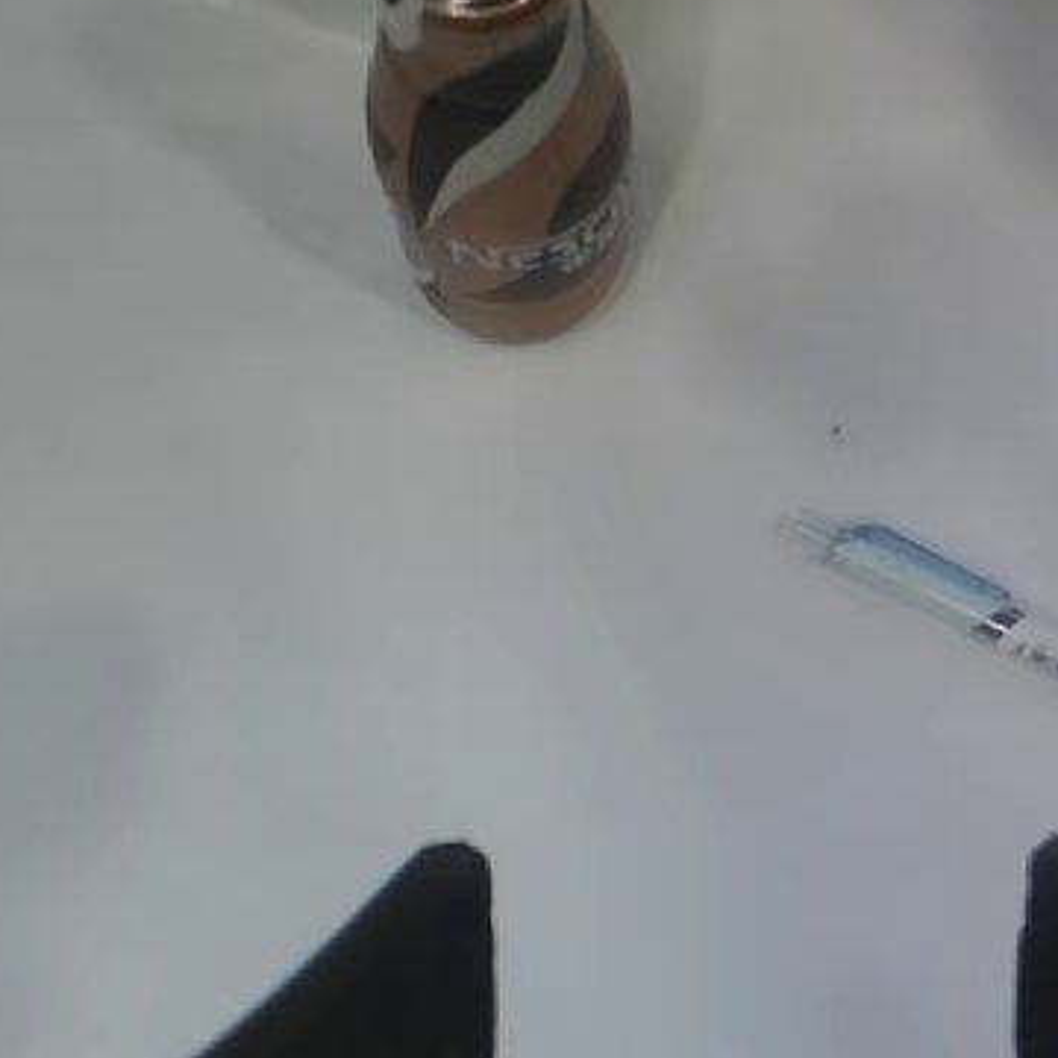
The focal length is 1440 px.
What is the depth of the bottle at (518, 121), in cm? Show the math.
Real size: about 5.4 cm
Edge pixels: (368, 126), (629, 118)
Size in pixels = sqrt((629 - 368)^2 + (126 - 118)^2) = 261 px
Distance from the camera = focal length * real size / size in pixels = 1440 * 5.4 / 261 = 29.8 cm
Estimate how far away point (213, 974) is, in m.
0.344
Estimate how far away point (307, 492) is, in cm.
36.8
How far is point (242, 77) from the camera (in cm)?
38.7
